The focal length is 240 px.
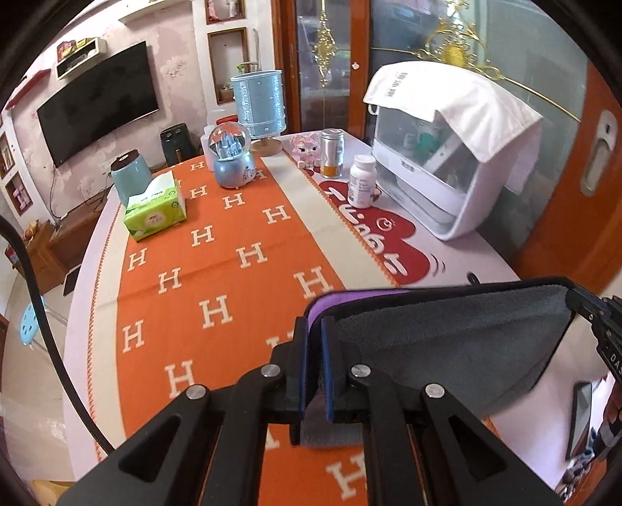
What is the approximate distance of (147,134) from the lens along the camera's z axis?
138.3 centimetres

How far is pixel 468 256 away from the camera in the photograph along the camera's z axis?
1.230 ft

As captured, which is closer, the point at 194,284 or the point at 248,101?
the point at 194,284

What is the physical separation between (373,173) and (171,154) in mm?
1653

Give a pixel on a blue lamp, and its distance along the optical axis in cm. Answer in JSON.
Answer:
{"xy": [258, 102], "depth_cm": 50.2}

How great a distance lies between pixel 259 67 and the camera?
1293 millimetres

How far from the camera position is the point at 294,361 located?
0.084 meters

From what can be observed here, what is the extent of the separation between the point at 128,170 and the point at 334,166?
1.694ft

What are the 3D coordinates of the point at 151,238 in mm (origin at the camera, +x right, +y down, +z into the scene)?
(-335, -55, 427)

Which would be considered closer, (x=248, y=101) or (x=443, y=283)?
(x=443, y=283)

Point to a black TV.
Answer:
[97,101]

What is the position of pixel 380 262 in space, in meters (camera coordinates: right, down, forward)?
(0.114, -0.002, 0.369)

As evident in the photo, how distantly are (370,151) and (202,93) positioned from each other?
5.232 ft

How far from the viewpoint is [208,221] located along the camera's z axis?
448mm

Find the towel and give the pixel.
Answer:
[447, 350]

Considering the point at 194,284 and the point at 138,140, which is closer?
the point at 194,284

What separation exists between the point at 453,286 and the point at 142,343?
1.561ft

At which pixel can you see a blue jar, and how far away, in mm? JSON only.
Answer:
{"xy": [130, 174], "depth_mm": 448}

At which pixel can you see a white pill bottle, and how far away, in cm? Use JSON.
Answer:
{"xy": [362, 181], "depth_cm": 41.4}

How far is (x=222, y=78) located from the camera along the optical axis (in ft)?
4.432

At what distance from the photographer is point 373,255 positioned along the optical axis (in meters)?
0.379

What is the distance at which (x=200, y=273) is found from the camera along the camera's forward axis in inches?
14.27

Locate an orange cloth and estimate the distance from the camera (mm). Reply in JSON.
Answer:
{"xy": [217, 264], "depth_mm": 375}
